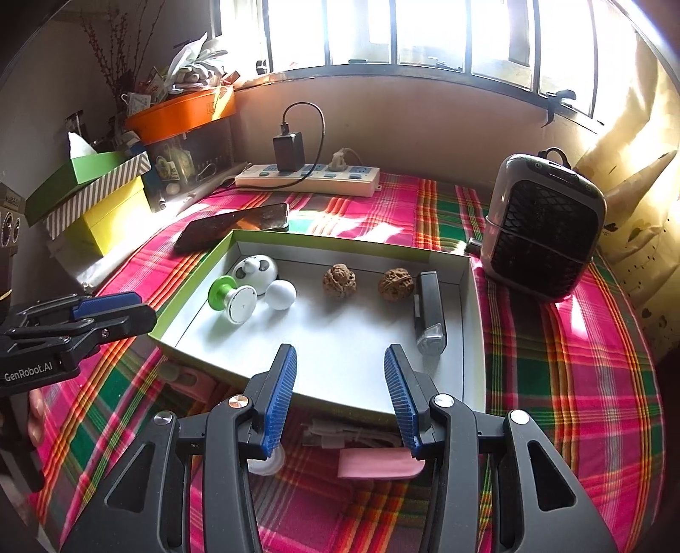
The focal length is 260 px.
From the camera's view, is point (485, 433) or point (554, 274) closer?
point (485, 433)

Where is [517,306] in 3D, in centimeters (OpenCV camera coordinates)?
(17.5, 2.1, 21.2)

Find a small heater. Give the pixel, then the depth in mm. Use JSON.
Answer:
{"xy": [544, 243], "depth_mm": 174}

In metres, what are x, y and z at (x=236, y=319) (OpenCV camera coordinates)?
(-0.083, 0.028, 0.201)

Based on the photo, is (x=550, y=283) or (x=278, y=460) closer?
(x=278, y=460)

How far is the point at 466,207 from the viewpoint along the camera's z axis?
36.0 cm

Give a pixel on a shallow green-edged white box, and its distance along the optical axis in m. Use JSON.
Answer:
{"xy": [476, 323], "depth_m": 0.166}

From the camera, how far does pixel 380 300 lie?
224mm

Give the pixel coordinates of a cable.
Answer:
(327, 434)

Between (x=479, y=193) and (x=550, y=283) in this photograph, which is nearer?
(x=550, y=283)

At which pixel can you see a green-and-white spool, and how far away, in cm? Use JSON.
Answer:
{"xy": [232, 298], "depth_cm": 19.2}

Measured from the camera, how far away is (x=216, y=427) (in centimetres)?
6.3

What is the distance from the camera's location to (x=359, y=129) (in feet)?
1.502

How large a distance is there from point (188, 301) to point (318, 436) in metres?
0.160

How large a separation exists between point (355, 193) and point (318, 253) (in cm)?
17.4

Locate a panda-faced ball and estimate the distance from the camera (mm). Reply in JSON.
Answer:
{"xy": [256, 270], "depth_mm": 232}

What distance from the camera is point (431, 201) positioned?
0.370 m

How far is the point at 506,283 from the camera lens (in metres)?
0.224

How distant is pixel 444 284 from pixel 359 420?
0.151m

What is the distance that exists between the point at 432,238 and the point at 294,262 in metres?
0.164

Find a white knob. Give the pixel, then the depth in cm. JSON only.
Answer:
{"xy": [281, 295], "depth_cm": 21.1}

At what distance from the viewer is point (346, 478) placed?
0.115 meters

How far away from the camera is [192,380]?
0.505 ft
